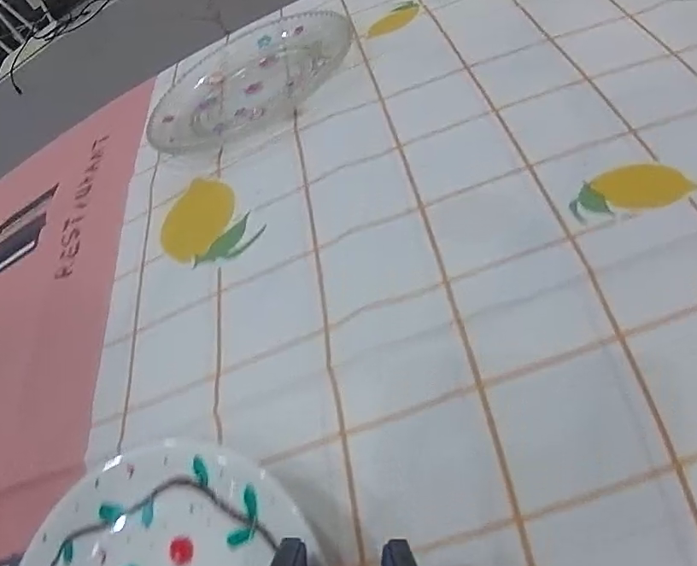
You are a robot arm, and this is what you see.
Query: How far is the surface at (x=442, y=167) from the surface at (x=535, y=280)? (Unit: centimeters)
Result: 8.1cm
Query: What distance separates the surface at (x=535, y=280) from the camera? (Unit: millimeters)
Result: 221mm
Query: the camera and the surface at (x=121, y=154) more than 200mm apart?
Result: yes
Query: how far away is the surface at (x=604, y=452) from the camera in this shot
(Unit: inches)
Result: 6.7in
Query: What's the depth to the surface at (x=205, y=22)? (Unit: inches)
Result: 55.5in
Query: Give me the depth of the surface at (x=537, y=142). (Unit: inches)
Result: 10.5in
